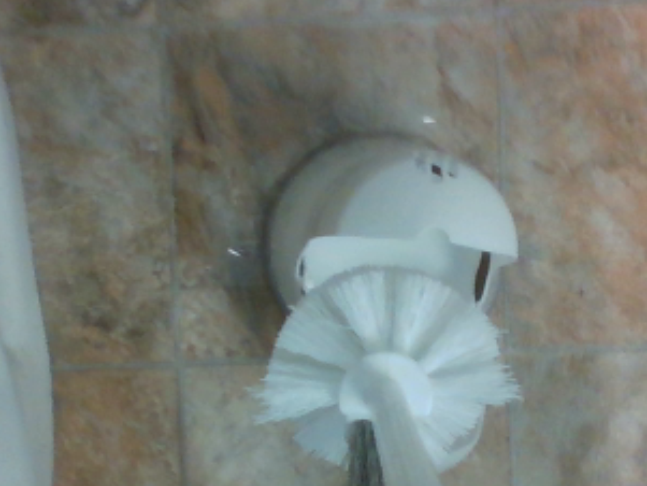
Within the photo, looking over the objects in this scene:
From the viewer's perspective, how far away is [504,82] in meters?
0.75

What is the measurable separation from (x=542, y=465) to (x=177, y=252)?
0.24 meters

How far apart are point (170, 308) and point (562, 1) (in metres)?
0.28

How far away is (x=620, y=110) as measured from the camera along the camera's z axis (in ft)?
2.49

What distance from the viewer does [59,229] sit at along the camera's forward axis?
0.73 metres

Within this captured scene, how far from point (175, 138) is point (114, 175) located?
40 millimetres

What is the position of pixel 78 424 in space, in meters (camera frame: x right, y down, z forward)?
(-0.140, 0.104, 0.732)

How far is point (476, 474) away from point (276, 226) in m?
0.18

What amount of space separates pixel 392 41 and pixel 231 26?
3.60 inches

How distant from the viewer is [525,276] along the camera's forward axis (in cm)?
75.4

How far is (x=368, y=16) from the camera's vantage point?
74.9 centimetres

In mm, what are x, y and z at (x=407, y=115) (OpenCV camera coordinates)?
(47, -72, 750)

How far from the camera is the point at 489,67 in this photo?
753mm

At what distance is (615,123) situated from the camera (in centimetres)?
75.8

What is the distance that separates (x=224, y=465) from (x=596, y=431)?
212 mm

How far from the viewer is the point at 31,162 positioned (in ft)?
2.40

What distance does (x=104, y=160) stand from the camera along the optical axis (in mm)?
735

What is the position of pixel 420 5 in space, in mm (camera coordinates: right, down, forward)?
(54, -133, 751)
